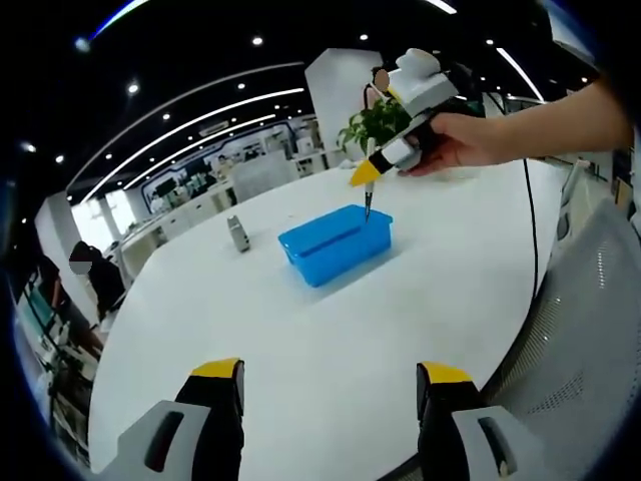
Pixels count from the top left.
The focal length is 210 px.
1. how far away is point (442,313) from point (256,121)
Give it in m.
5.034 metres.
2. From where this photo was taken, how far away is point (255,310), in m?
0.303 metres.
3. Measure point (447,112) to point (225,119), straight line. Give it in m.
5.069 metres.
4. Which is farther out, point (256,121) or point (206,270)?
Point (256,121).
